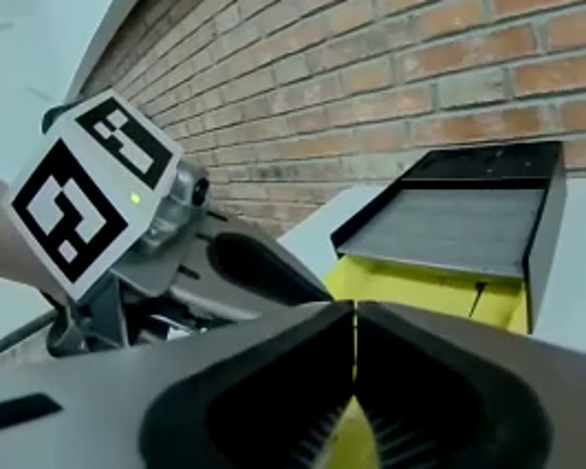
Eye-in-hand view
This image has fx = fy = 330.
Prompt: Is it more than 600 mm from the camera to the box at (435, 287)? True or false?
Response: False

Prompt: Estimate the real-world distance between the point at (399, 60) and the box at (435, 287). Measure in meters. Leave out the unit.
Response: 0.367

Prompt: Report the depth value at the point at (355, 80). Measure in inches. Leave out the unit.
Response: 21.6

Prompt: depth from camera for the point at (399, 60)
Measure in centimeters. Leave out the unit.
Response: 46.7

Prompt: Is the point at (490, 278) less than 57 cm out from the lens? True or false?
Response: True

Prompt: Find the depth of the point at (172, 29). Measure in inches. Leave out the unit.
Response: 35.6

